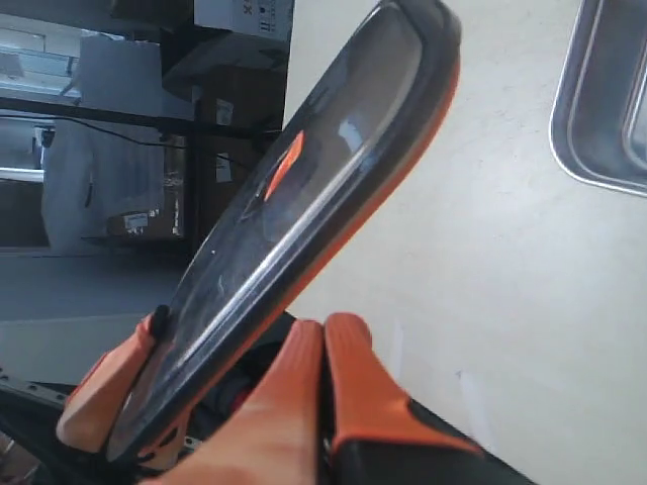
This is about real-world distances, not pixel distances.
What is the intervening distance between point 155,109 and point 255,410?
6.142ft

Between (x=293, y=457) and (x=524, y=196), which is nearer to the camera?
(x=293, y=457)

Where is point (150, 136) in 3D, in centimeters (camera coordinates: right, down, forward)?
(-56.3, -27.7, 165.2)

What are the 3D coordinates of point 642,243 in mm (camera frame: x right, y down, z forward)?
(210, 15, 328)

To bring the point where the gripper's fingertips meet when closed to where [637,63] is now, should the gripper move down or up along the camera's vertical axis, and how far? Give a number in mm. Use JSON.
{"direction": "up", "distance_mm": 137}

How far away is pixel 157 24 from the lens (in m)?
1.845

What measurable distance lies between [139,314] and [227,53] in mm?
839

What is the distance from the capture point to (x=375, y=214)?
23.77 inches

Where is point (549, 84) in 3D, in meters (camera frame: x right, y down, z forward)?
(0.186, -0.111, 0.408)

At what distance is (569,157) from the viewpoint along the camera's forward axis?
32.1 cm

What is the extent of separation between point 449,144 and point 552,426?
10.51 inches

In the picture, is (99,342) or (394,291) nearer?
(394,291)

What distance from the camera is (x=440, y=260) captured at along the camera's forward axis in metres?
0.495

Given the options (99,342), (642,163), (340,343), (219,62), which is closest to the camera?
(340,343)

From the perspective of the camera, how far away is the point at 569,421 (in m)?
0.357

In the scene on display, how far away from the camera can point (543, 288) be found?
1.275ft

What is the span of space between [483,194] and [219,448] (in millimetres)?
423

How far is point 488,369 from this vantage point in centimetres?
42.8

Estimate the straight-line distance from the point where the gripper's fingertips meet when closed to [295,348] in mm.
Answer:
23

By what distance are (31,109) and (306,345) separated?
1367 millimetres

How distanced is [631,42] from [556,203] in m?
0.121

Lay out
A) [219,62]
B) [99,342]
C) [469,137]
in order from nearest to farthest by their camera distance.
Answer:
[469,137]
[99,342]
[219,62]

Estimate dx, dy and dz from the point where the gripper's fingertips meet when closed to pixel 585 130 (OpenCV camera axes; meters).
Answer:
(0.170, -0.092, 0.205)

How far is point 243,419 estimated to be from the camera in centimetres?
7.6

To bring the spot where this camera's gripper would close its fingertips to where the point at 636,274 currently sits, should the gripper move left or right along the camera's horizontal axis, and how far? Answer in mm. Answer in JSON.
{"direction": "right", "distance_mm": 206}

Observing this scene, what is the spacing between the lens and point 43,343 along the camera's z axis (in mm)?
1243

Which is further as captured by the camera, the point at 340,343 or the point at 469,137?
the point at 469,137
